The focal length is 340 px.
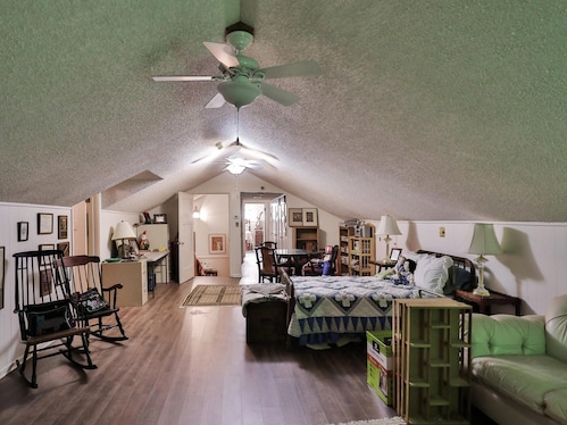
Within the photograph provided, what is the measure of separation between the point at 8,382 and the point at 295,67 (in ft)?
11.3

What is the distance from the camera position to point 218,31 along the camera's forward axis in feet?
6.99

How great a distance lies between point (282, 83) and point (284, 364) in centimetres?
258

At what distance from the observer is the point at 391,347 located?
2.69 m

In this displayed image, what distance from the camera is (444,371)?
2.50 m

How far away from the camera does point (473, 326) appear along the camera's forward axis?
2.65 meters

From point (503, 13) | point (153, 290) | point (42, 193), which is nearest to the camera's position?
point (503, 13)

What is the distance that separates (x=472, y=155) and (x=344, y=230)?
5416 mm

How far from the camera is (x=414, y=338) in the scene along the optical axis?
2.48 m

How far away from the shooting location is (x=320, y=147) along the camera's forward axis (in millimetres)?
3941

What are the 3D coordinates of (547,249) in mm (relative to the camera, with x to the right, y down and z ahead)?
(2235, 319, 3127)

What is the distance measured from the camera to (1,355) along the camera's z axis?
112 inches

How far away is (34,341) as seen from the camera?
2688mm

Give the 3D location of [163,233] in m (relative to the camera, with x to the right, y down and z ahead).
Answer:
(-2.64, 0.46, 7.21)

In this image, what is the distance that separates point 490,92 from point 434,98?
31cm

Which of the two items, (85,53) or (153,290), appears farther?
(153,290)

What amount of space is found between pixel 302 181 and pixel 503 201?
3501 mm

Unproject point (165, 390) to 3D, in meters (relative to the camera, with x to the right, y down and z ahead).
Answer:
(-0.98, 1.47, 2.71)

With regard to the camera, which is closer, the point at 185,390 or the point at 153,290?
the point at 185,390

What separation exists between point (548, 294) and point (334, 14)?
295cm

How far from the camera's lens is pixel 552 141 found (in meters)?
2.09

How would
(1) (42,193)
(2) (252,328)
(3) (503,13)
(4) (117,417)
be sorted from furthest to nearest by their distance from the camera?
(2) (252,328), (1) (42,193), (4) (117,417), (3) (503,13)
